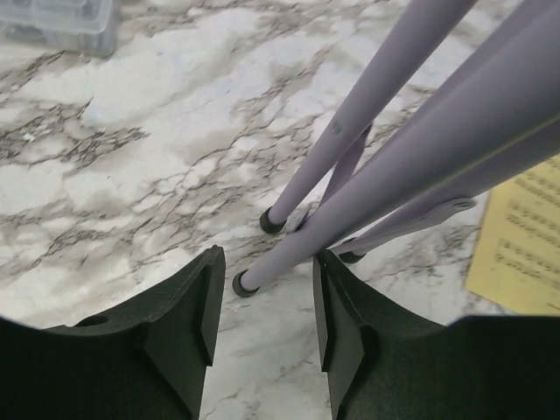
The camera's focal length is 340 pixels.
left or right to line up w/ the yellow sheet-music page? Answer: In the photo, the yellow sheet-music page is found to the right of the gripper.
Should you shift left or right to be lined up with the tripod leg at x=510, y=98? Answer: From the hand's current position, the tripod leg at x=510, y=98 is to the right.
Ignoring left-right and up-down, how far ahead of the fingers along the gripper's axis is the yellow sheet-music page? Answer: The remaining forward travel before the fingers are even with the yellow sheet-music page is 7.6 cm.
